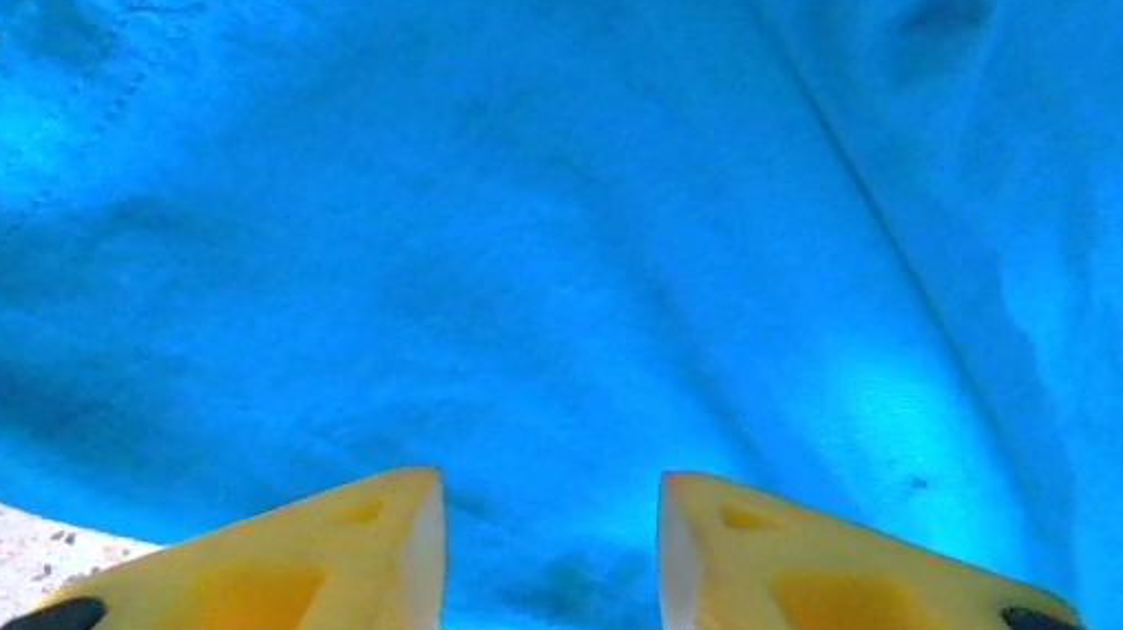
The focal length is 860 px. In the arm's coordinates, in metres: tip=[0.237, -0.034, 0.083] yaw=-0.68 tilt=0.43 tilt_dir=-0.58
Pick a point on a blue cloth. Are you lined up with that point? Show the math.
Blue cloth: at (560, 89)
Going straight down, the gripper lands at: (381, 237)
Error right in the picture: about 0.034 m
Error up in the picture: about 0.023 m
Picture right, in the arm's axes = (cos(yaw), sin(yaw)) = (cos(-0.68), sin(-0.68)) = (0.778, -0.629)
Picture up, in the arm's axes = (-sin(yaw), cos(yaw)) = (0.629, 0.778)
Move = error right * picture right + error up * picture up = 0.034 * (0.778, -0.629) + 0.023 * (0.629, 0.778) = (0.041, -0.003) m
New position = tip + move = (0.237, -0.034) + (0.041, -0.003) = (0.278, -0.037) m
Distance to move = sqrt(0.041^2 + (-0.003)^2) = 0.041 m
Lined up (within 0.02 m)? 0.041 >= 0.02, so no
